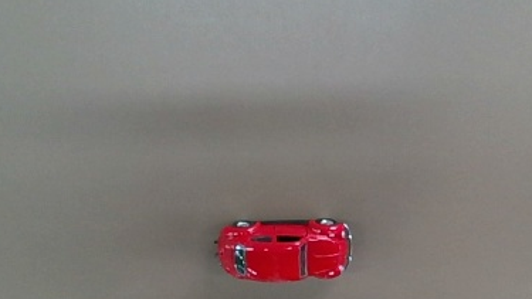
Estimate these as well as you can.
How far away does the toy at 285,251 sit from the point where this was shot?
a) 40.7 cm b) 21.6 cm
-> a
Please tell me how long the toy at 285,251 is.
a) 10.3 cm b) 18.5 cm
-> a
